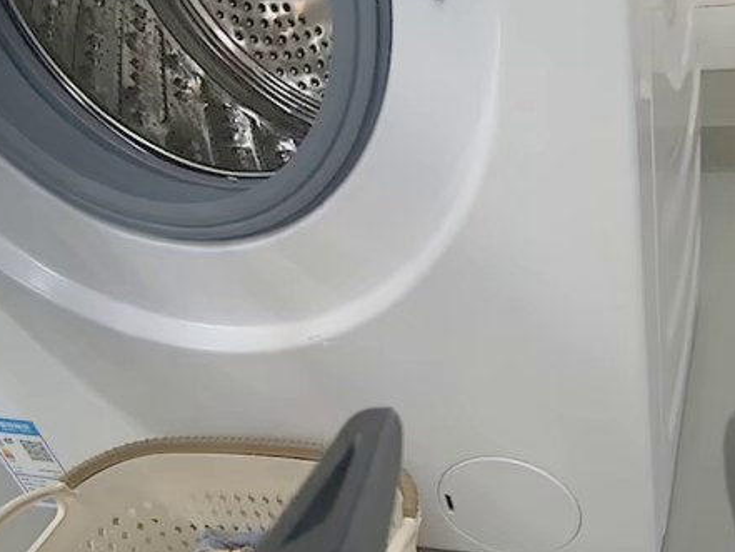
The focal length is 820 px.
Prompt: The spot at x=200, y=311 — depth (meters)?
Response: 0.596

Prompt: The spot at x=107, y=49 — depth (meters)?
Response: 0.632

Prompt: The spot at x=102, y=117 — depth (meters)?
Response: 0.615

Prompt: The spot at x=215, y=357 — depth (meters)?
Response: 0.594

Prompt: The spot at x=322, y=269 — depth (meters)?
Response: 0.537

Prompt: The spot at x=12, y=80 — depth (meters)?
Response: 0.583

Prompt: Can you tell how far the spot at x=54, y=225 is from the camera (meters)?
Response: 0.603

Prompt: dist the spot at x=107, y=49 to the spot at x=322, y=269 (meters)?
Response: 0.237

